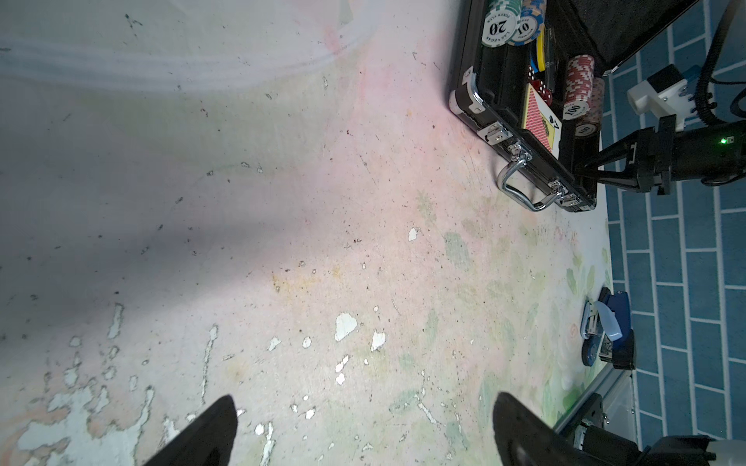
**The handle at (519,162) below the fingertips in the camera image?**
no

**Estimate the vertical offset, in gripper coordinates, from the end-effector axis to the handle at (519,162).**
up 0.026 m

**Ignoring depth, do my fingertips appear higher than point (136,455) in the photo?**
yes

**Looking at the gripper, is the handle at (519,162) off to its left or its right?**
right

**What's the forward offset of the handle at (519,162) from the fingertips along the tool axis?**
approximately 0.251 m

